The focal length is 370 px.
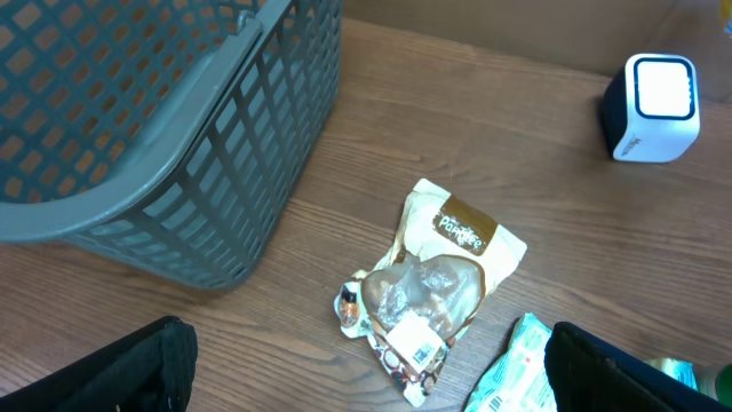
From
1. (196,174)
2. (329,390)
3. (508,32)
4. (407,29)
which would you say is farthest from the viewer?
(407,29)

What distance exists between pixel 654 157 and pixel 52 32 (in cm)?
72.9

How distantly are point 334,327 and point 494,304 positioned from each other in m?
0.18

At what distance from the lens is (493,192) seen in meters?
0.49

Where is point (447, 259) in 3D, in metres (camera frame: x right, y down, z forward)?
(0.091, 0.059, 0.422)

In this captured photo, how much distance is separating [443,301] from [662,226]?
31.1 centimetres

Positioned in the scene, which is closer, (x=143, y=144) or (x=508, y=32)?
(x=143, y=144)

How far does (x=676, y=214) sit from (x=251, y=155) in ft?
1.72

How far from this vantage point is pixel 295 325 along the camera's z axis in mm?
416

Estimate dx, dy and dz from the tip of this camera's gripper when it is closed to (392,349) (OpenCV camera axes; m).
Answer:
(0.027, 0.110, 0.280)

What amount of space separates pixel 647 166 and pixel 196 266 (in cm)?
57.8

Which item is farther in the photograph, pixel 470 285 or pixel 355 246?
pixel 355 246

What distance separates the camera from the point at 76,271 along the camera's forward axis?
0.45 meters

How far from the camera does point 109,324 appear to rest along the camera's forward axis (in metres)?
0.42

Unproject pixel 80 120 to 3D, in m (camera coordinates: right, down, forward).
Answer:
(-0.327, -0.098, 0.419)

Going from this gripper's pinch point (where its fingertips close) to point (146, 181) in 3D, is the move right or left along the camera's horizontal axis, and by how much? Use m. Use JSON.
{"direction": "left", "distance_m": 0.119}

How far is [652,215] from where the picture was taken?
0.47 metres

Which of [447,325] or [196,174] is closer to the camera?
[196,174]

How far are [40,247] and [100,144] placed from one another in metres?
0.15

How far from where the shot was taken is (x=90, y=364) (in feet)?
0.22

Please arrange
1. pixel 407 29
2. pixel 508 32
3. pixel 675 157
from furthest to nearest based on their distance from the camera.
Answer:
pixel 407 29 → pixel 508 32 → pixel 675 157

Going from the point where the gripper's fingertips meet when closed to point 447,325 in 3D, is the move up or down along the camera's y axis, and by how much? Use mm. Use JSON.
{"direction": "down", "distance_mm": 91}

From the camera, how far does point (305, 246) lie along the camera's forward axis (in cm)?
46.0

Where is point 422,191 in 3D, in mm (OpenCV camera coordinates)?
(70, -19, 473)

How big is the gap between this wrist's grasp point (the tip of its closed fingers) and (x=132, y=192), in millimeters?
167

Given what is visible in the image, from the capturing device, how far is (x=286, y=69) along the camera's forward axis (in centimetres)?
32.3

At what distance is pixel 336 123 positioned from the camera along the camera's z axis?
1.814 ft
